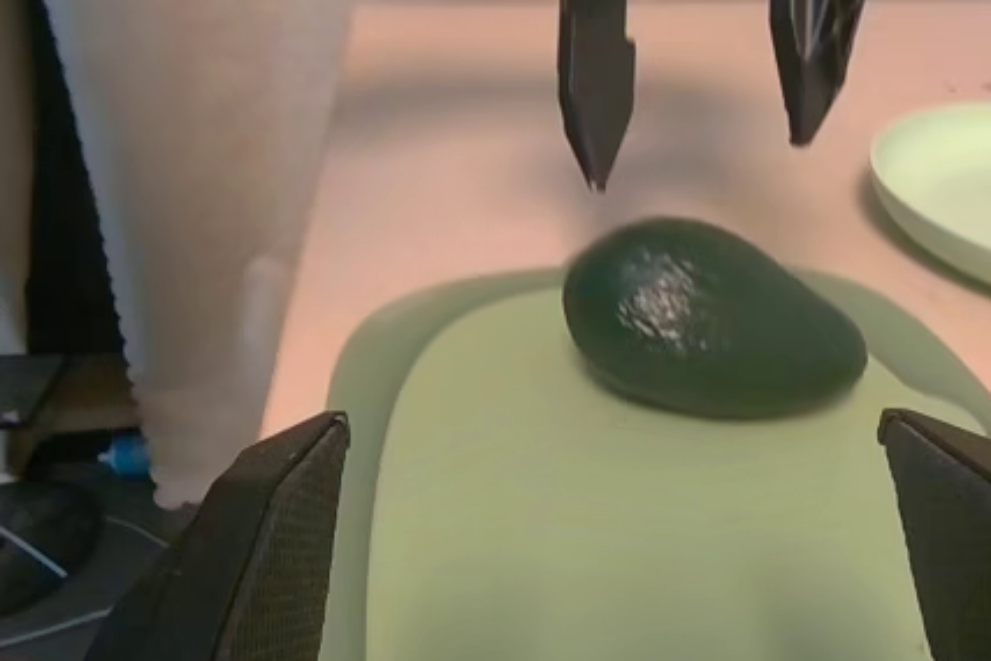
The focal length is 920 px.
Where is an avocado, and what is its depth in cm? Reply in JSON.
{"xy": [709, 316], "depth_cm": 27.1}
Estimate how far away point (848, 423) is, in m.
0.281
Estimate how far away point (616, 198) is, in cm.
41.0
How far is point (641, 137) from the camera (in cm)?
46.4
